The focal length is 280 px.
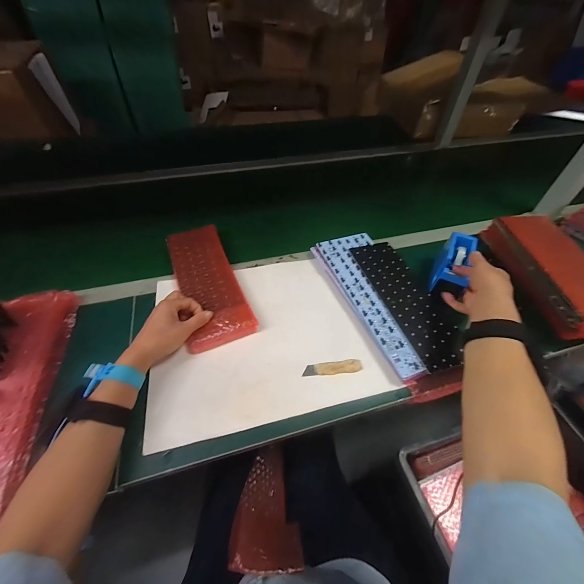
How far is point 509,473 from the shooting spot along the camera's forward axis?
9.58 inches

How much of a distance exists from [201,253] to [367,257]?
0.333 m

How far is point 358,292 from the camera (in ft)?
1.631

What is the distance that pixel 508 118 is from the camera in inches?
40.37

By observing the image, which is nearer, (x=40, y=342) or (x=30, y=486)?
(x=30, y=486)

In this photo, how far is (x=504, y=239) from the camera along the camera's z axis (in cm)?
58.4

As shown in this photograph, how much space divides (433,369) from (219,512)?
0.448 m

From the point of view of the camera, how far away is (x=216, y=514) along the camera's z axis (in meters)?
0.495

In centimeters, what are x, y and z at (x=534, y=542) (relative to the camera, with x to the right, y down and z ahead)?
(16.3, 16.8, 18.6)

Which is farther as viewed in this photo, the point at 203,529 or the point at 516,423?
the point at 203,529

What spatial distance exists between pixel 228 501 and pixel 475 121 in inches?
53.68

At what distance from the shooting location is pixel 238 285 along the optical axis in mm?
512

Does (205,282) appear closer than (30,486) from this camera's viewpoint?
No

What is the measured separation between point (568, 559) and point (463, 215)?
921mm

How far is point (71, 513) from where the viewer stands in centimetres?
27.5

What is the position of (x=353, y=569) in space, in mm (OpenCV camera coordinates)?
(92, 415, 414)

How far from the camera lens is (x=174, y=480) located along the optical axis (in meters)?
0.799

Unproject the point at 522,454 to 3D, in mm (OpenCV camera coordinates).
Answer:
(206, 145, 247)

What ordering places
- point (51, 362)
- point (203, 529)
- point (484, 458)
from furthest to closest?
1. point (203, 529)
2. point (51, 362)
3. point (484, 458)

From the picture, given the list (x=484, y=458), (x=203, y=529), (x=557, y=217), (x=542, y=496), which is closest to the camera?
(x=542, y=496)

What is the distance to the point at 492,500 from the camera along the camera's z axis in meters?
0.223

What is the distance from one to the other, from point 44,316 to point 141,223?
0.505 meters

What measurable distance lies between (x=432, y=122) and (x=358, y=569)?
124.2 cm
